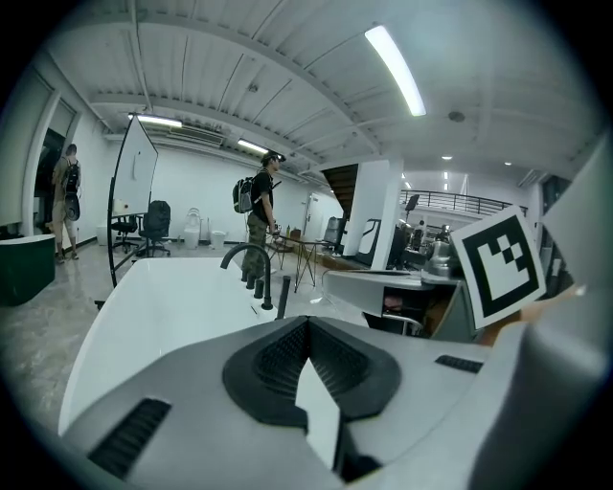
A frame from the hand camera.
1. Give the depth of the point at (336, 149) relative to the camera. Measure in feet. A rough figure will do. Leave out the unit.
11
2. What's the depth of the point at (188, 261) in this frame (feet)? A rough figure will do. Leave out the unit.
3
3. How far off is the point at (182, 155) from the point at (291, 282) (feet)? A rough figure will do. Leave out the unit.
15
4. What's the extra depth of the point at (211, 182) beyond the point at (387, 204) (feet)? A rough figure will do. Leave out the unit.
4
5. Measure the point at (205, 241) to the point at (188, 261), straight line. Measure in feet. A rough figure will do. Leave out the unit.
12
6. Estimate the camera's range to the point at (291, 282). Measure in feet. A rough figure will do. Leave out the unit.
8
